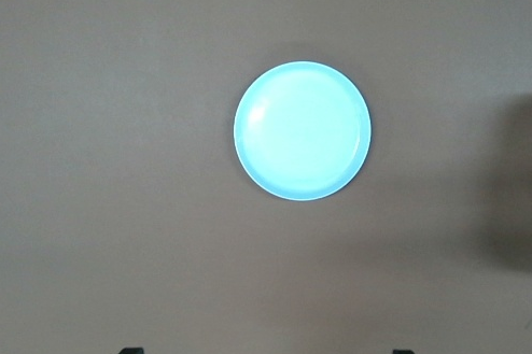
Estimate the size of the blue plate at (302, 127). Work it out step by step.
Physical size ≈ 18.8 cm
Edges: (271, 69), (333, 193)
Size in pixels = sqrt((333 - 271)^2 + (193 - 69)^2) = 139 px
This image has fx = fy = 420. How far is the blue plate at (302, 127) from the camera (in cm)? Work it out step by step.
Distance = focal length * physical size / size in pixels = 420 * 18.8 / 139 = 56.8 cm
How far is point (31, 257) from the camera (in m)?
0.621
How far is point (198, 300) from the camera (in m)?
0.631
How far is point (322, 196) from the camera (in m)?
0.583
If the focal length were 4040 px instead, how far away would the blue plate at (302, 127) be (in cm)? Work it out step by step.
Distance = focal length * physical size / size in pixels = 4040 * 18.8 / 139 = 546.4 cm
